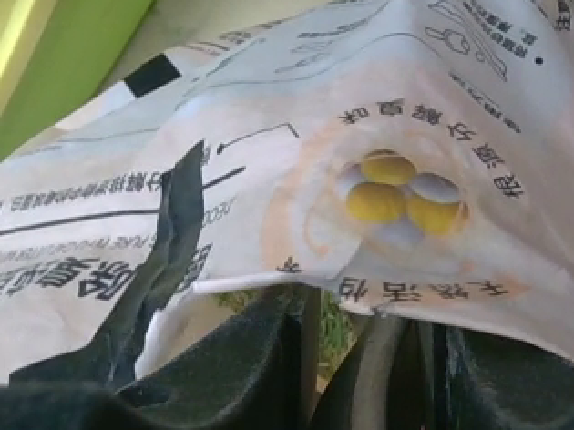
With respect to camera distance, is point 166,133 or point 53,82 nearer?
point 166,133

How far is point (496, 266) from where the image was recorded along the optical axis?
0.103 meters

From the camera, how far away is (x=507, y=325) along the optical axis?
91 millimetres

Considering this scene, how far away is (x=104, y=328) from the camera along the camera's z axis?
0.463 feet

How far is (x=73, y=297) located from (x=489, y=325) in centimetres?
9.1

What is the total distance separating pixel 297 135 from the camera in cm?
13.2

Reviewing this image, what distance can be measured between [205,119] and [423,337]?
7.1 cm

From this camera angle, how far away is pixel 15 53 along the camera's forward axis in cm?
35.6

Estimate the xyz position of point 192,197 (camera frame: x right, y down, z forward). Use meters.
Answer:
(-0.019, -0.004, 0.146)

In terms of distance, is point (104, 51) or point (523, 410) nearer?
point (523, 410)

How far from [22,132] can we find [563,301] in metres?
0.392

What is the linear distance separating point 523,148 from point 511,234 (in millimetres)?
21

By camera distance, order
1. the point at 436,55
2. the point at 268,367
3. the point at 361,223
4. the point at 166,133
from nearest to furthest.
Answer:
the point at 268,367, the point at 361,223, the point at 436,55, the point at 166,133

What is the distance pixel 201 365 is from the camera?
0.087m

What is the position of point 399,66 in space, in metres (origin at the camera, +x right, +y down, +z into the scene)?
(0.021, -0.028, 0.131)

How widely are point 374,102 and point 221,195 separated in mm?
34

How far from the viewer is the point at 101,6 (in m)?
0.371

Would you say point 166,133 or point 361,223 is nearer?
point 361,223

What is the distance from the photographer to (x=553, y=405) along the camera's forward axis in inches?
2.66

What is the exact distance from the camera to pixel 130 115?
7.69 inches

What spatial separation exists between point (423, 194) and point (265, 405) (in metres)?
0.047

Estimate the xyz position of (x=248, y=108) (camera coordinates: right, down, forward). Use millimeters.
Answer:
(-8, -22, 151)

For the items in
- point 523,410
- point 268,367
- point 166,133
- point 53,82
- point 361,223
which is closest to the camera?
point 523,410
